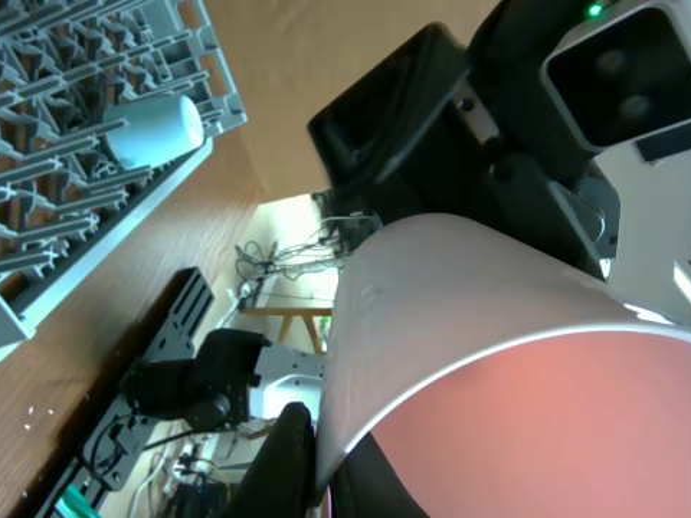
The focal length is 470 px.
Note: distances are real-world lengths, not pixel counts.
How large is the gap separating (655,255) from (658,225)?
0.251 metres

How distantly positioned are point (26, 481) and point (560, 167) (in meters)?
0.462

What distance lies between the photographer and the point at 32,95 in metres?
0.357

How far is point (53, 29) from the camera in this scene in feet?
1.530

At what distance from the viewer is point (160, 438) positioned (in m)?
0.472

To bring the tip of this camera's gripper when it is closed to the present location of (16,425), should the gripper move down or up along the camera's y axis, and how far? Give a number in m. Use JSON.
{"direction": "down", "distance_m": 0.108}

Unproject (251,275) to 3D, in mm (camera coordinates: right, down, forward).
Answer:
(-530, 93, 2590)

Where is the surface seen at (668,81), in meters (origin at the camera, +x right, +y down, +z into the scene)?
(0.106, -0.059, 0.159)

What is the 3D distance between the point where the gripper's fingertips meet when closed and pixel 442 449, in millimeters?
45

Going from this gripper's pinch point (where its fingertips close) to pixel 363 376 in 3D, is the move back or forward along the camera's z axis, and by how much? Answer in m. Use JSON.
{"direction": "back", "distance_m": 0.023}

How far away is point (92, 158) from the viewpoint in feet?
1.606

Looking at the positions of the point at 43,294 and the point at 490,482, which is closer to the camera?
the point at 490,482

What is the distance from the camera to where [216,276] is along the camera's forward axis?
73.6 cm

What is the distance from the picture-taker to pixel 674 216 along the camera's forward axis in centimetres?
331.4

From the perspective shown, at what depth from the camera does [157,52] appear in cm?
63.0

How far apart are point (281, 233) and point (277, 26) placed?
225.3cm

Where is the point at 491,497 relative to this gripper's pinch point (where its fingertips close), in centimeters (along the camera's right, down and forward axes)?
(4.2, 2.5, 2.2)

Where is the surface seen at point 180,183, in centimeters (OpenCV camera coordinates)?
(-24.6, -11.2, 68.1)

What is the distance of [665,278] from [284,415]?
4.223m

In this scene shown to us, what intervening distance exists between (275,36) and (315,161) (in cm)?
23.8

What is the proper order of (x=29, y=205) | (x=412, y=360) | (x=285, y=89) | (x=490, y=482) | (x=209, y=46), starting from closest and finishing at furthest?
(x=412, y=360)
(x=490, y=482)
(x=29, y=205)
(x=209, y=46)
(x=285, y=89)

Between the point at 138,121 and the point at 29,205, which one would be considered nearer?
the point at 29,205

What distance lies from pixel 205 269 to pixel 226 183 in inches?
7.46

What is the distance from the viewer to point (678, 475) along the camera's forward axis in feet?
0.297

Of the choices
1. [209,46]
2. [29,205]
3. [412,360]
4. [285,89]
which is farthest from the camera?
[285,89]

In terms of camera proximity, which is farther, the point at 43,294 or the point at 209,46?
the point at 209,46

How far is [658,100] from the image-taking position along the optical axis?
0.163 m
